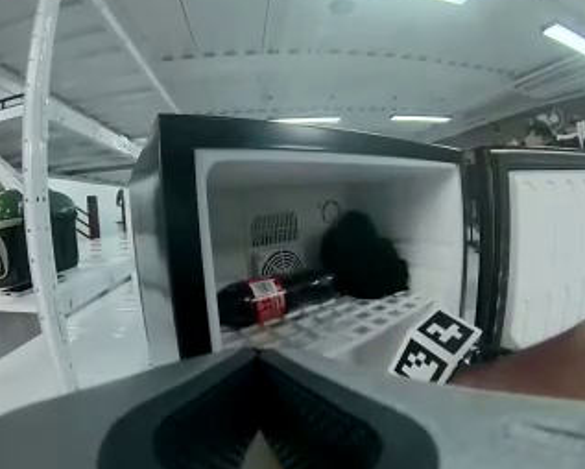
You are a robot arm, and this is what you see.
- Give the depth of the fridge at (174, 235) relative to the camera.
- Roughly 15.5 centimeters from the viewpoint.
- Give the depth of the dark bottle at (275, 294) relative to the camera.
- Roughly 35.9 centimeters from the viewpoint.
- Give the depth of the point at (83, 342) relative to the camera.
- Roughly 101.7 centimeters from the viewpoint.
- Give the depth of the point at (168, 207) relative to the camera.
- Roughly 15.2 centimeters from the viewpoint.
- Give the depth of the point at (174, 74) relative to the camera.
- Roughly 290.3 centimeters from the viewpoint.
- Give the depth of the white rack at (37, 180) relative to the camera.
- Roughly 39.8 centimeters from the viewpoint.
- Checking: how far is the point at (251, 56) from my camera right now?
- Approximately 275.0 centimeters.
- How far does the camera sit from the point at (50, 135)?
- Approximately 52.8 centimeters.
